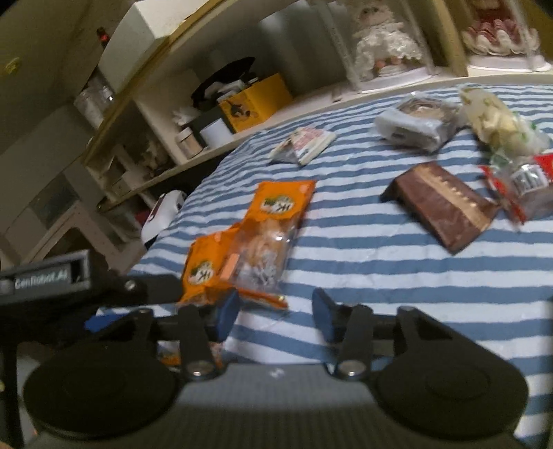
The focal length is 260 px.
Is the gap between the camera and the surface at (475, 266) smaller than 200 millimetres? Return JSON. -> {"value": true}
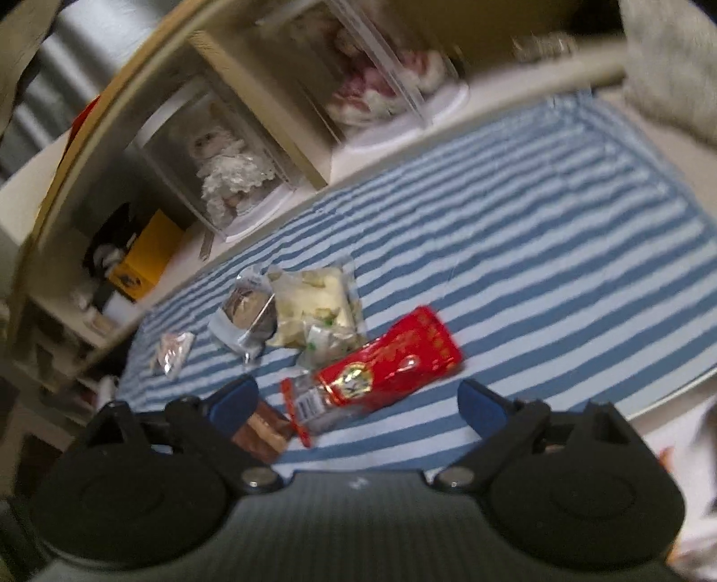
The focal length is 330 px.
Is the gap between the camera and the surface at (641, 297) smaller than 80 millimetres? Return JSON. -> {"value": false}
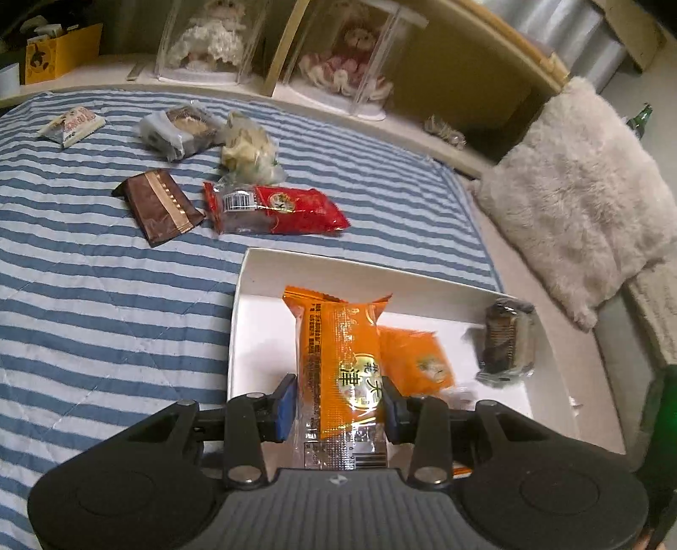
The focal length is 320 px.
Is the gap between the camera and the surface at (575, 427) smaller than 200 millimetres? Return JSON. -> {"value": false}
